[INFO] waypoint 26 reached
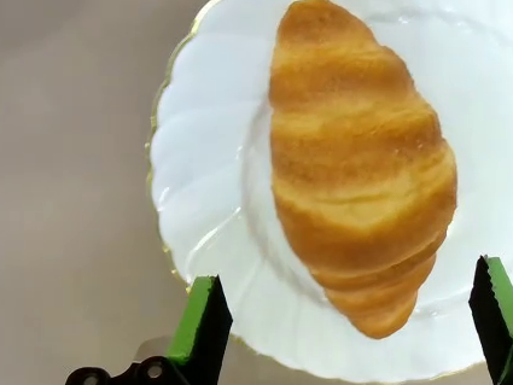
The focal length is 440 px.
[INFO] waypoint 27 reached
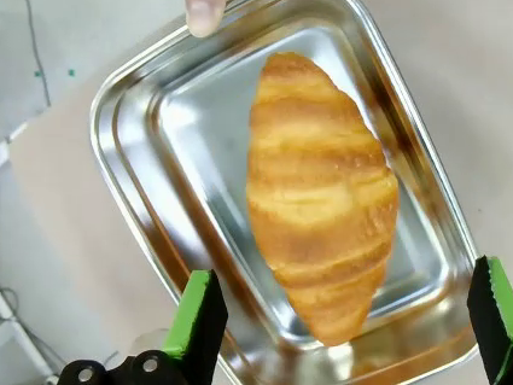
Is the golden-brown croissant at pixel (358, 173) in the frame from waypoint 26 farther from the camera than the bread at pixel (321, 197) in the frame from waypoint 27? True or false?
false

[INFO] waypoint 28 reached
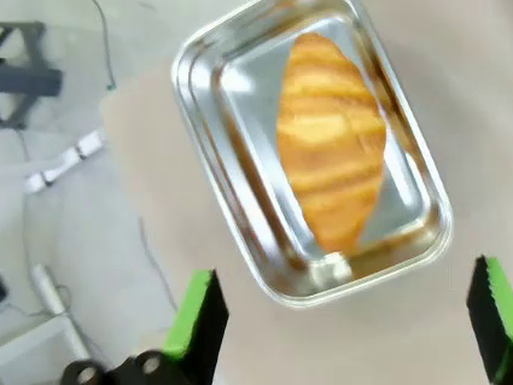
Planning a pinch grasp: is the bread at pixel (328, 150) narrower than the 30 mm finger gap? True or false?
false

